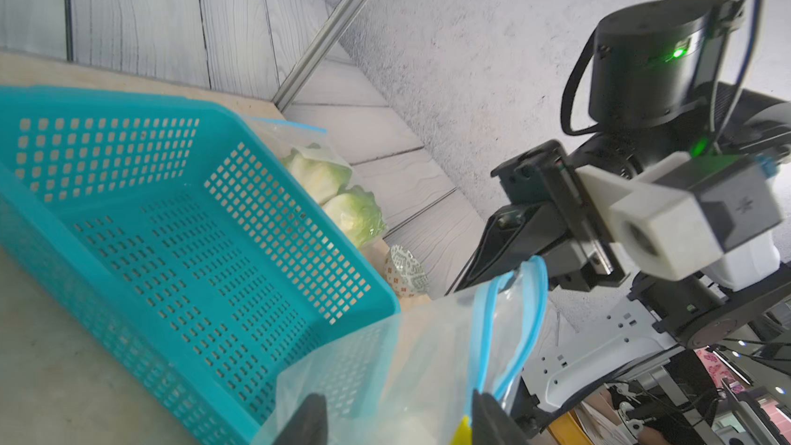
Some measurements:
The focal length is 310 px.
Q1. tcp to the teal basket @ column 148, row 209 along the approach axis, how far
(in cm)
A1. 24.2 centimeters.

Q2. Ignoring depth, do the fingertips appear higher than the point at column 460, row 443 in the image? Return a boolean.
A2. True.

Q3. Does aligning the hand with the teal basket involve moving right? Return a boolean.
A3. False

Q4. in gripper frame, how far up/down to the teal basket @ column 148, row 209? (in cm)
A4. Down by 5.5 centimeters.

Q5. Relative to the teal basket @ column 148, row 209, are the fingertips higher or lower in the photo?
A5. Lower.

